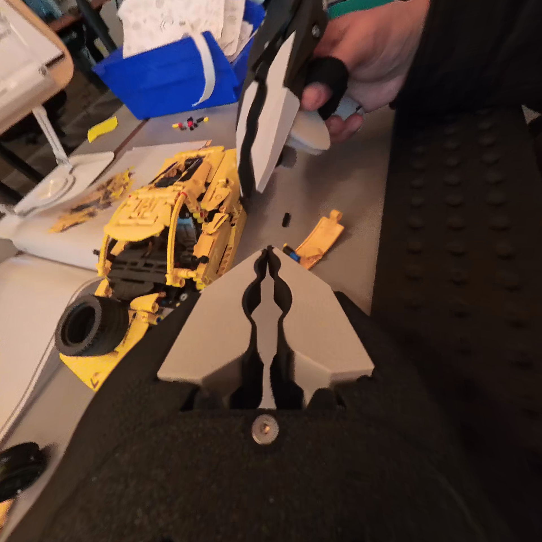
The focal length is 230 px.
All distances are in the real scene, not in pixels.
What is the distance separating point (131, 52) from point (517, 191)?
25.96 inches

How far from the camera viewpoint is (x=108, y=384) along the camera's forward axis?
0.203 ft

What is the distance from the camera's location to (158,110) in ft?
1.587

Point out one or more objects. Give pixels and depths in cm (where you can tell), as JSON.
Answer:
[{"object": "curved yellow panel", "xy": [320, 238], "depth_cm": 20.8}, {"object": "small black pin", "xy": [286, 219], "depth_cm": 23.5}, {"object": "blue bin", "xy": [163, 76], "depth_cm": 41.3}, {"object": "half-built yellow lego car", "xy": [176, 235]}, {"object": "booklet", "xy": [87, 205], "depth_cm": 33.4}, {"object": "loose black tyre", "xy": [87, 325]}]

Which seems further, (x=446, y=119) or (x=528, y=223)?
(x=446, y=119)

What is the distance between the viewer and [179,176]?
22.5 cm

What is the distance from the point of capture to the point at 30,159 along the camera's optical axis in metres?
2.607

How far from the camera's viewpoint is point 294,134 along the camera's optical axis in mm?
163

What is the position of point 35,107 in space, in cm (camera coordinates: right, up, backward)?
(-34.5, 24.0, -33.3)

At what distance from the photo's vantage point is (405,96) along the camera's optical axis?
218 millimetres

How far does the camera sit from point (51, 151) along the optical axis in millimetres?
2516

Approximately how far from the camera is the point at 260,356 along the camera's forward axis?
0.175 meters

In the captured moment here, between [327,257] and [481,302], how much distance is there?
106 millimetres

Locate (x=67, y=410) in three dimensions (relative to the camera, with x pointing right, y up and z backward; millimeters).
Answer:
(-175, -120, -196)

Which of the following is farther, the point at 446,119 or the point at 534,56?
the point at 446,119

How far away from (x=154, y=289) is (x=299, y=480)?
17.8cm

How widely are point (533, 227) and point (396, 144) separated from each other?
140 mm

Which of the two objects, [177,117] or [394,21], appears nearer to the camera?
[394,21]
